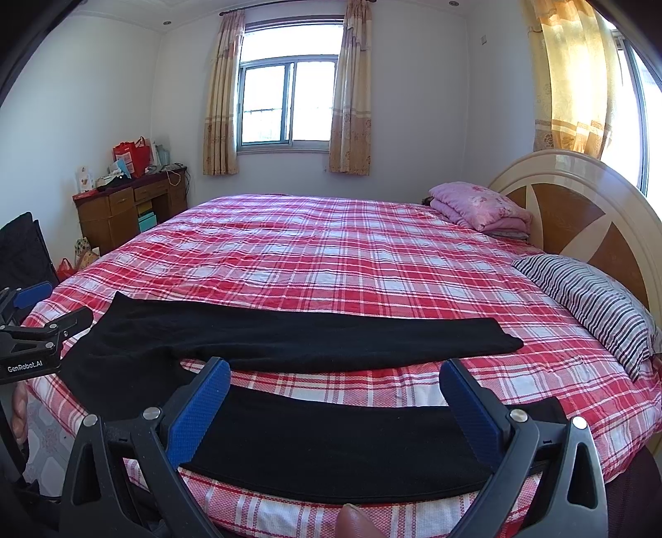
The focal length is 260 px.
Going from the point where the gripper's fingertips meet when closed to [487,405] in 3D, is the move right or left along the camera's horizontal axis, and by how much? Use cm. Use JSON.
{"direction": "right", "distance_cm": 5.3}

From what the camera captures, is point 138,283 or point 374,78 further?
point 374,78

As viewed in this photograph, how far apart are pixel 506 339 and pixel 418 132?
220.0 centimetres

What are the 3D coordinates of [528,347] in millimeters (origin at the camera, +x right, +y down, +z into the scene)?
(384, 121, 381)

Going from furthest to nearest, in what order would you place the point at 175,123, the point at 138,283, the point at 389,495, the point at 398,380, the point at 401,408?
the point at 175,123
the point at 138,283
the point at 398,380
the point at 401,408
the point at 389,495

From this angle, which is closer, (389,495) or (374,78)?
(389,495)

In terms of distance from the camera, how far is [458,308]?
521 mm

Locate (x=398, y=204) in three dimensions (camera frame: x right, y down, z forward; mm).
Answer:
(396, -494, 1463)

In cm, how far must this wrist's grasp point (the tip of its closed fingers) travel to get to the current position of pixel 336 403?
21.1

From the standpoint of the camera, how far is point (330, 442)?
0.25 meters

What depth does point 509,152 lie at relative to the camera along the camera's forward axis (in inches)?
49.18

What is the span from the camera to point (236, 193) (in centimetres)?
233.3

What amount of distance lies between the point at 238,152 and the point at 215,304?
2260 mm

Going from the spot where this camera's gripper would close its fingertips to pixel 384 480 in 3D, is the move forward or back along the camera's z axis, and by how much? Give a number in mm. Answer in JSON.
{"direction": "forward", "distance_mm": 75}

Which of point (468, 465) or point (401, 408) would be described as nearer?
point (468, 465)

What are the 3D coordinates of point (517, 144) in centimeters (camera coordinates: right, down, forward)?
(120.2, -91.8, 114.1)

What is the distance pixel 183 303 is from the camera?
475 mm

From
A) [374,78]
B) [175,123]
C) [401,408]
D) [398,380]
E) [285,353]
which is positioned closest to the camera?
[401,408]

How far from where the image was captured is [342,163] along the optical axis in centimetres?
202.2

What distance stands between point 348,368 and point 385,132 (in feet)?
7.39

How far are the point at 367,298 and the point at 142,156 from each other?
267.7 centimetres

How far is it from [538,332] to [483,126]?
77.74 inches

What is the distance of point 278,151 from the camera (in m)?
2.15

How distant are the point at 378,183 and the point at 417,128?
26.61 inches

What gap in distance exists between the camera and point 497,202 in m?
1.03

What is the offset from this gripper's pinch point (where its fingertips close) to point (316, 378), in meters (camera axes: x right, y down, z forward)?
(-0.025, 0.098, 0.218)

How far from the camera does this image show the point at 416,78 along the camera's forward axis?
5.546 ft
